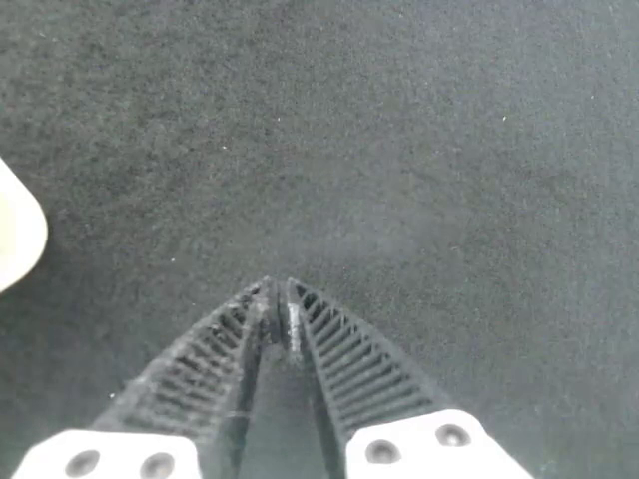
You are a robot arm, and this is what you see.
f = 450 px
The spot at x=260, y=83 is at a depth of 17.0 cm.
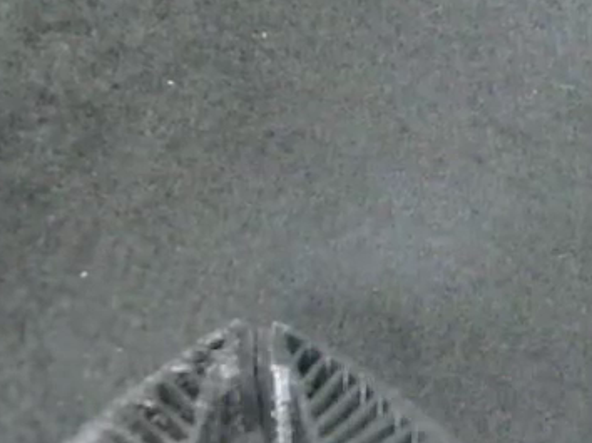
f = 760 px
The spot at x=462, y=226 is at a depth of 16.5 cm.
